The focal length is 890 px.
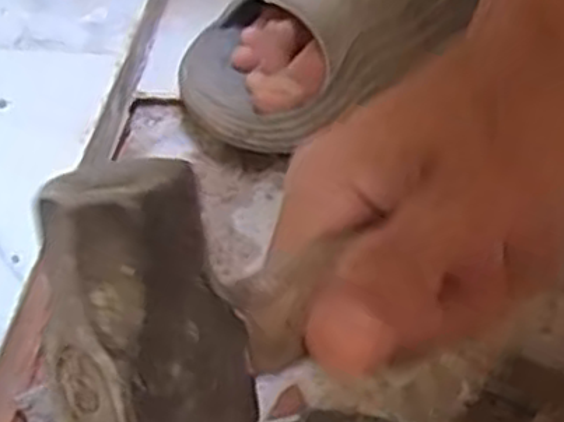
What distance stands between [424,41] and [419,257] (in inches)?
11.10

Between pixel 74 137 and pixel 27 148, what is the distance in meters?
0.026

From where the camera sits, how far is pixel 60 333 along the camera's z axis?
0.205m

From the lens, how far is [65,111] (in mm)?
479

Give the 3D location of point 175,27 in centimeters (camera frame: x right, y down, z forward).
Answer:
(-7.3, -12.6, 60.3)

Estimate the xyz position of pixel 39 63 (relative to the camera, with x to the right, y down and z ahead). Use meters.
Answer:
(-0.145, -0.089, 0.521)

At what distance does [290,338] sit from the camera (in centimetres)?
23.6

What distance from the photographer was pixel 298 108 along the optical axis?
47.8 centimetres

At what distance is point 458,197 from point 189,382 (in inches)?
3.74

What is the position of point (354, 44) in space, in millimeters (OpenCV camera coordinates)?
(36, -88, 483)

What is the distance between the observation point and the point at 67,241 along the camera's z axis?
0.190 meters

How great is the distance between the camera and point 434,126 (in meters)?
0.269

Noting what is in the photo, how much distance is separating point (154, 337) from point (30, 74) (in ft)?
1.172

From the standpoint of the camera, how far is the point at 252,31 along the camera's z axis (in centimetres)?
53.8

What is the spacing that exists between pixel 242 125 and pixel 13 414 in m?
0.195

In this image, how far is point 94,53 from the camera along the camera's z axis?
523mm

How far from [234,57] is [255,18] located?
0.032 meters

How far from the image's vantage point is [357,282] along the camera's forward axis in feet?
0.796
